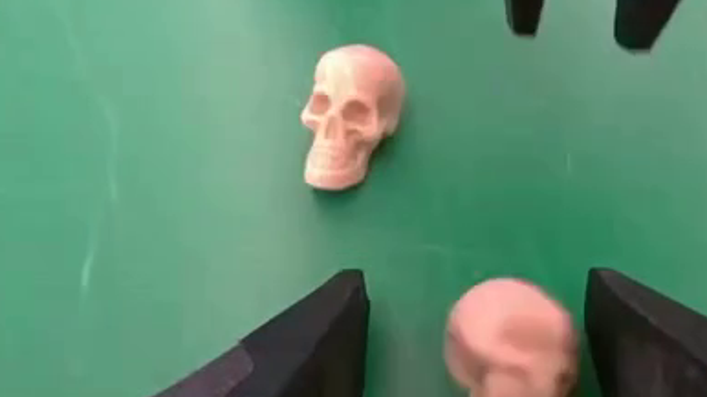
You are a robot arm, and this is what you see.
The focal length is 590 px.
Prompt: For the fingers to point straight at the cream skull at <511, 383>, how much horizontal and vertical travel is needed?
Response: 5 millimeters to the right and 7 millimeters down in the gripper frame.

